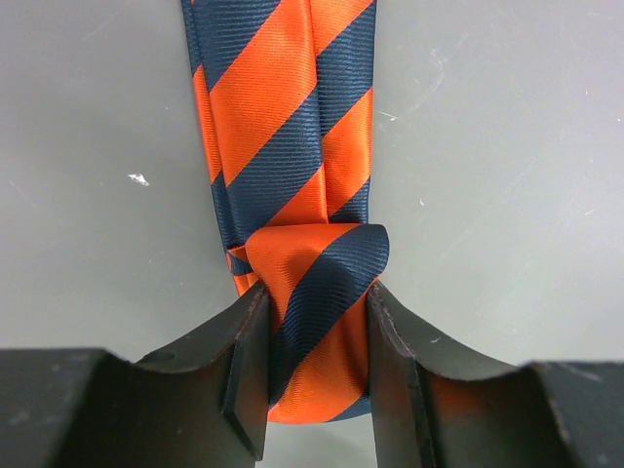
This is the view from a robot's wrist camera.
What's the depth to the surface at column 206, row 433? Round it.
0.06m, roughly.
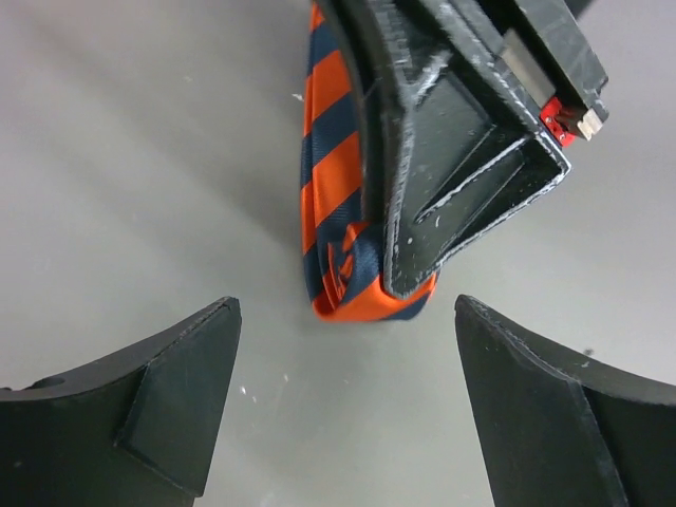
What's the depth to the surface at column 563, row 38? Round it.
0.12m, roughly.
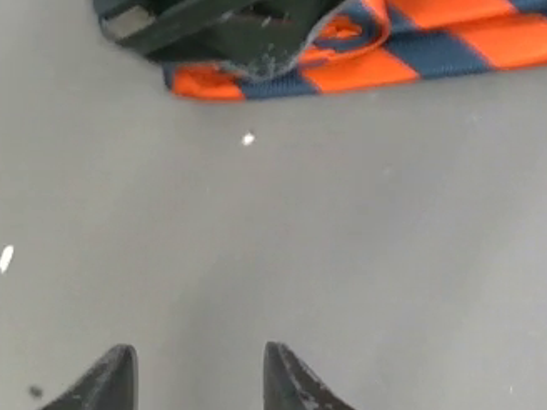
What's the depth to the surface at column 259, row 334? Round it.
0.22m, roughly.
